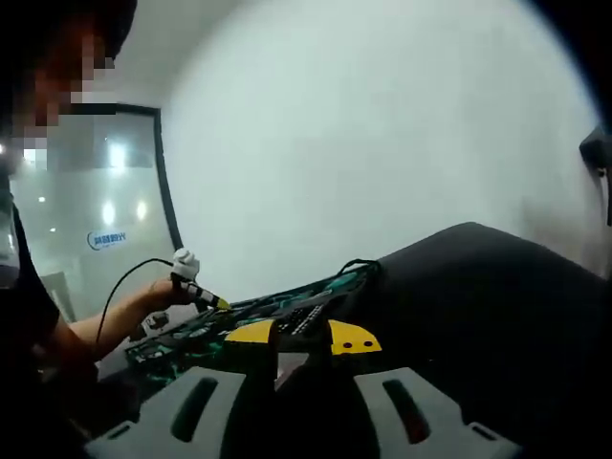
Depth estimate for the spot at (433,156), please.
17.0 in
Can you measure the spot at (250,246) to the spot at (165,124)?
46.2 in
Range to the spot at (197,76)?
33.4 in
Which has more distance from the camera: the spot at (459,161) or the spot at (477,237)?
The spot at (459,161)
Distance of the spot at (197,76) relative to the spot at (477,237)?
58.7 in
